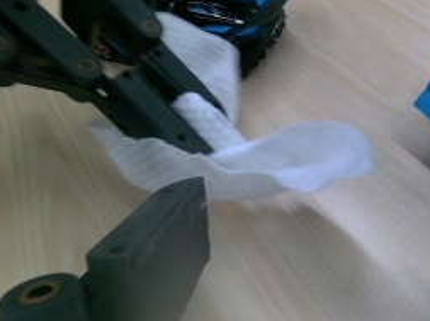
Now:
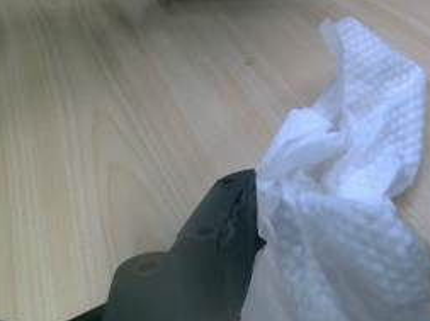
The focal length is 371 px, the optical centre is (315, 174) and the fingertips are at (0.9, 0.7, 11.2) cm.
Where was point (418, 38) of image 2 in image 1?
[330, 73]
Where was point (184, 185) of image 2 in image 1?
[121, 205]
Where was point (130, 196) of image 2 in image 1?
[72, 216]
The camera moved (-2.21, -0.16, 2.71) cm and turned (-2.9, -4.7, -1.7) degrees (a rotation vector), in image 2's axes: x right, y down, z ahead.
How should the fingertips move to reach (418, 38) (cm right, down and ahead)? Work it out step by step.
Match in image 1: (330, 73)
Lens distortion: small
With the camera's turn undone = (330, 73) rotated by (2.9, 4.7, 1.7) degrees = (364, 53)
Shift in x = 364 - 418 = -54 px
Pixels from centre = 364 - 315 = 49 px
Depth = (focal length * move right - pixels from centre * move ahead) / shift = (371 * (-2.21) - 49 * 2.71) / (-54) = (-819.91 - 132.79) / (-54) = -952.7 / (-54) = 17.6 cm
Right of the camera = (x - centre x) * depth / focal length = (418 - 315) * 17.6 / 371 = 4.9 cm
Down from the camera = (y - centre y) * depth / focal length = (38 - 174) * 17.6 / 371 = -6.5 cm
Offset = (right, down, depth) - fingertips = (4.9, -6.5, 17.6) - (0.9, 0.7, 11.2) = (4.0, -7.2, 6.4) cm
Is that point where the fingertips would close? no
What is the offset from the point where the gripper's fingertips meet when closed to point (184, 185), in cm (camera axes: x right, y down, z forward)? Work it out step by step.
Match in image 1: (121, 205)
Lens distortion: small
With the camera's turn undone = (121, 205) rotated by (2.9, 4.7, 1.7) degrees = (158, 180)
Shift in x = 158 - 184 = -26 px
Pixels from centre = 158 - 315 = -157 px
Depth = (focal length * move right - pixels from centre * move ahead) / shift = (371 * (-2.21) - (-157) * 2.71) / (-26) = (-819.91 - (-425.47)) / (-26) = -394.44 / (-26) = 15.2 cm
Right of the camera = (x - centre x) * depth / focal length = (184 - 315) * 15.2 / 371 = -5.4 cm
Down from the camera = (y - centre y) * depth / focal length = (185 - 174) * 15.2 / 371 = 0.5 cm
Offset = (right, down, depth) - fingertips = (-5.4, 0.5, 15.2) - (0.9, 0.7, 11.2) = (-6.3, -0.2, 4.0) cm
Is that point where the fingertips would close? no
